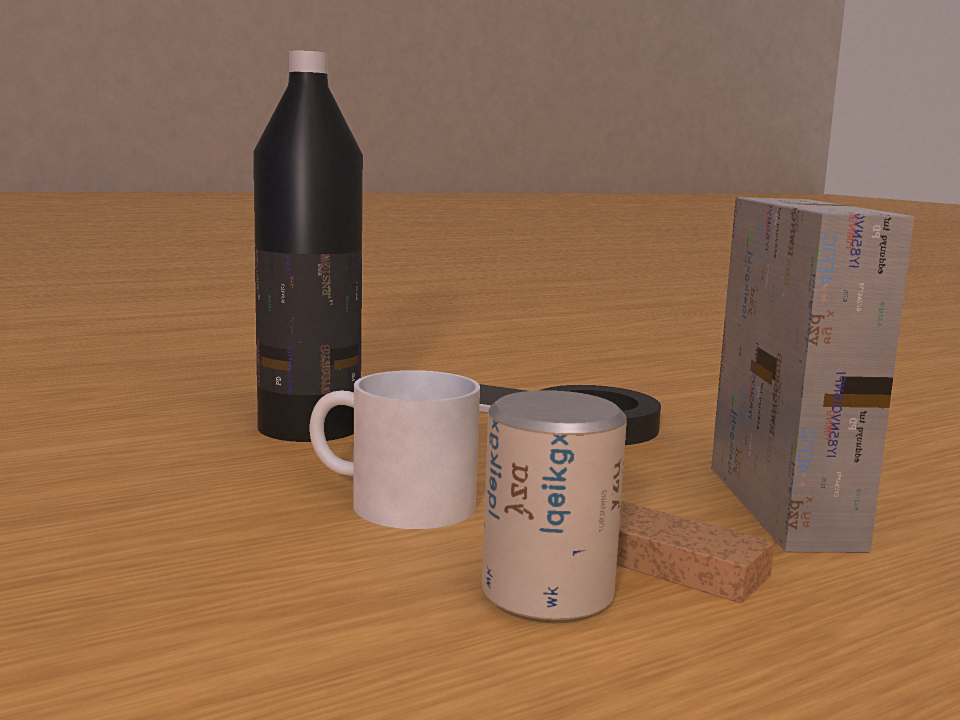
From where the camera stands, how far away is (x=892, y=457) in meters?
0.82

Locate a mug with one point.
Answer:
[408,447]

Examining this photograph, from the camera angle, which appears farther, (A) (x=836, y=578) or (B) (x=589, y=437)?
(A) (x=836, y=578)

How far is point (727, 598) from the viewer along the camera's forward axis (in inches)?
21.71

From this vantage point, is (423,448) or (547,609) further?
(423,448)

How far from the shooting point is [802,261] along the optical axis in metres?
0.60

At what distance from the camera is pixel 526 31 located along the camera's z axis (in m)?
4.62

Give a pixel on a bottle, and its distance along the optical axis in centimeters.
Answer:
(307, 257), 77.4 centimeters

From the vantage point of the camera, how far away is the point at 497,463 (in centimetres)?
51.3

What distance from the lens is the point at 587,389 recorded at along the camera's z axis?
915mm

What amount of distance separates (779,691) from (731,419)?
0.29 metres

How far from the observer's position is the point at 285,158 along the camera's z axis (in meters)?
0.76

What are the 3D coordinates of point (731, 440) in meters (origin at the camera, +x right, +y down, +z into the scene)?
(0.187, 0.060, 0.727)

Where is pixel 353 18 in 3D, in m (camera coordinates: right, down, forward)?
(-0.538, -1.453, 4.170)

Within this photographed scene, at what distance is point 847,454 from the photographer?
1.991 ft

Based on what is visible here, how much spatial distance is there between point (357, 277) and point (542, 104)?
4134mm

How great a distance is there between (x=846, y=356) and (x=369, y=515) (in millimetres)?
317

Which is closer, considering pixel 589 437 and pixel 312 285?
pixel 589 437

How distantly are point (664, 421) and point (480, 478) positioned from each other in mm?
242
